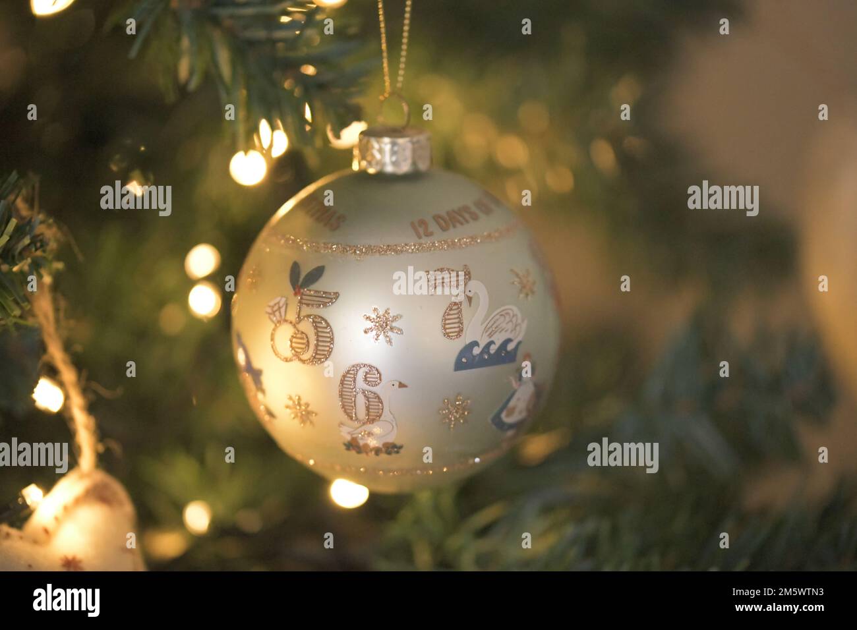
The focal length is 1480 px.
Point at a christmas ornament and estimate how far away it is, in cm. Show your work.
Position in the image: (394, 321)
Edges: (384, 128), (405, 490)
Apparent size = √((405 − 384)² + (490 − 128)²) = 363 px
Physical size ≈ 8.7 cm
Depth = focal length × physical size / apparent size = 1480 × 8.7 / 363 = 35.5 cm
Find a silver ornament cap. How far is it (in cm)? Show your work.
Position in the image: (393, 150)
Edges: (354, 151), (430, 149)
Apparent size = √((430 − 354)² + (151 − 149)²) = 76 px
Physical size ≈ 1.9 cm
Depth = focal length × physical size / apparent size = 1480 × 1.9 / 76 = 37.0 cm
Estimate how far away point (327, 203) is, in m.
0.362
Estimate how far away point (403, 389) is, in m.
0.346
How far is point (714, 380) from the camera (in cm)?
49.3
